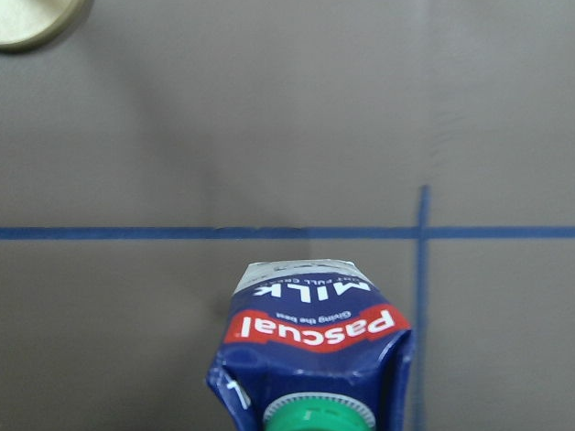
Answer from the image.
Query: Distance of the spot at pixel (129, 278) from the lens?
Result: I'd estimate 0.342 m.
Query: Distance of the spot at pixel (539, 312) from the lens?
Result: Somewhere near 0.348 m.
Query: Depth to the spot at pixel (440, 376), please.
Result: The camera is 0.347 m from the spot at pixel (440, 376).
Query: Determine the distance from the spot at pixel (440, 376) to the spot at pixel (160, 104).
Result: About 0.316 m apart.
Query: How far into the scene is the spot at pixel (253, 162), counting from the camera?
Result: Approximately 0.344 m.
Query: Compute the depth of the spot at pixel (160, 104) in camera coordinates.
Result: I'd estimate 0.342 m.
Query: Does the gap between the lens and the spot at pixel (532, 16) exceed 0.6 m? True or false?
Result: false
